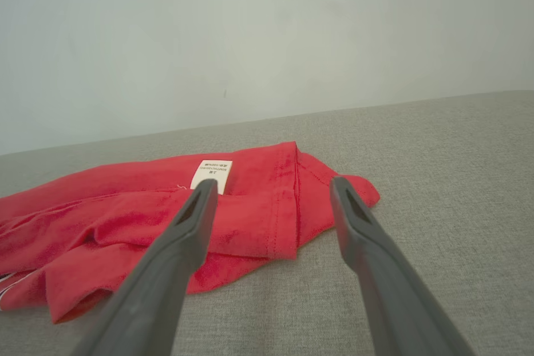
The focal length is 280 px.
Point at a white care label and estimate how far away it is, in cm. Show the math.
Position in the image: (213, 169)
Endpoints: (196, 171), (227, 178)
Apparent size = √((227 - 196)² + (178 - 171)²) = 32 px
Real size ≈ 2.5 cm
Distance from the camera = focal length × real size / apparent size = 280 × 2.5 / 32 = 21.9 cm
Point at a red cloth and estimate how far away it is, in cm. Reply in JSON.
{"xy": [73, 255], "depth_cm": 16.7}
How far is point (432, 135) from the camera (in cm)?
29.6
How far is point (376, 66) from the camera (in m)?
0.507
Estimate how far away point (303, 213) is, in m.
0.204
